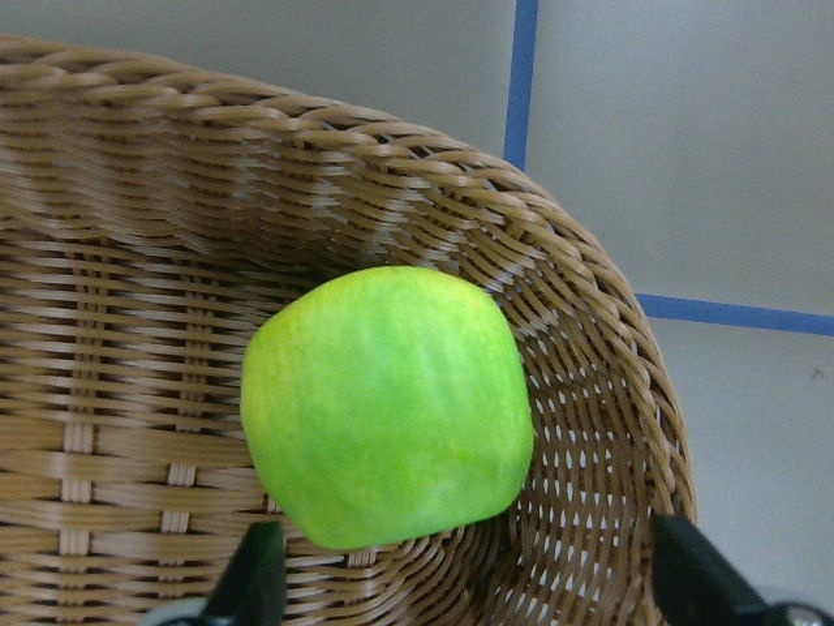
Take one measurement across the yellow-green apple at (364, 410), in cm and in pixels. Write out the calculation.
Physical size ≈ 8.3 cm
Edge pixels: (247, 440), (522, 371)
Size in the image = √((522 - 247)² + (440 - 371)²) = 284 px
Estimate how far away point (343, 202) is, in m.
0.20
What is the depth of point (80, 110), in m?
0.16
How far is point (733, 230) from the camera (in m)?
0.29
